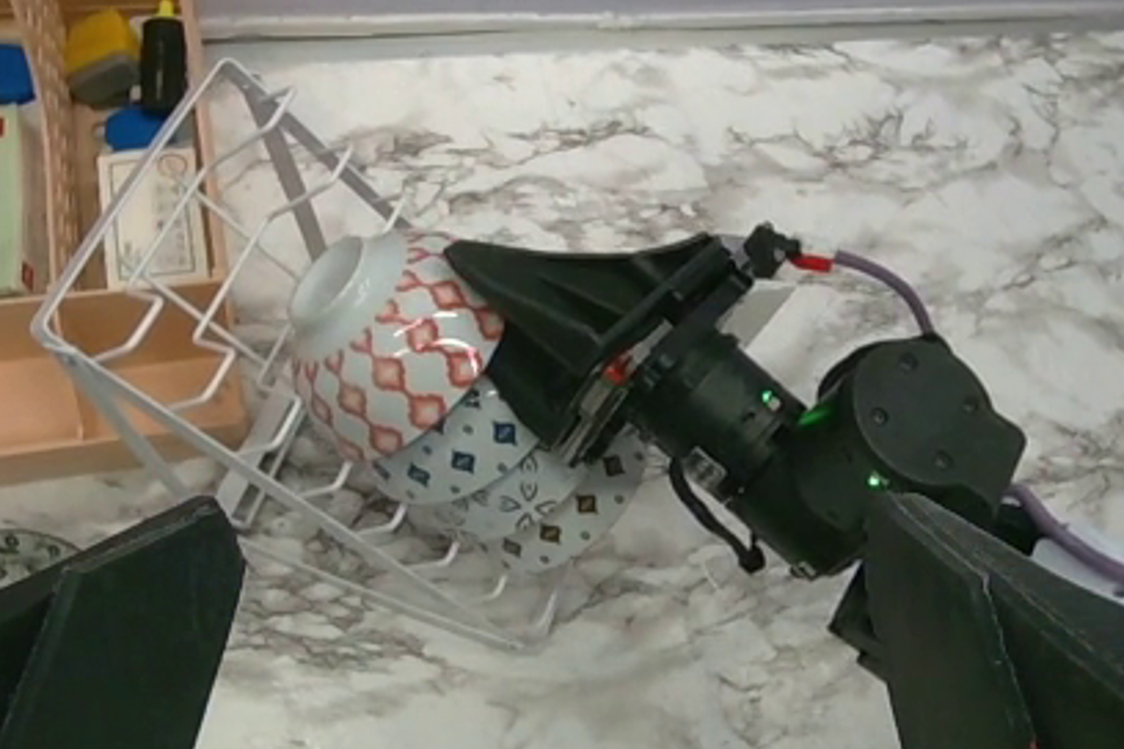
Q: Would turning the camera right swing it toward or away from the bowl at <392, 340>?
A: away from
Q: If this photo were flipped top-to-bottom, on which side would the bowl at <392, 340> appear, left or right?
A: left
